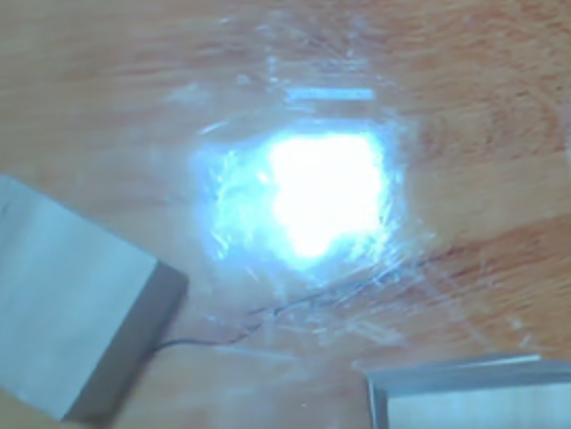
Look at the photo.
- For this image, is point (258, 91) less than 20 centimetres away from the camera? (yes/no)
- No
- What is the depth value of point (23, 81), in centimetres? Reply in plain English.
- The estimated depth of point (23, 81) from the camera is 37.9 centimetres.
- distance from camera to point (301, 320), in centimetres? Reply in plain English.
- Measured from the camera, point (301, 320) is 36.2 centimetres away.
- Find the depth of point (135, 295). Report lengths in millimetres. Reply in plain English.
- The camera is separated from point (135, 295) by 307 millimetres.
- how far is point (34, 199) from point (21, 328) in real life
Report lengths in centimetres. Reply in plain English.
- The distance separating point (21, 328) and point (34, 199) is roughly 4.2 centimetres.
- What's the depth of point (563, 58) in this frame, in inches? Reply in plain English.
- From the viewpoint of this photo, point (563, 58) is 14.5 inches away.
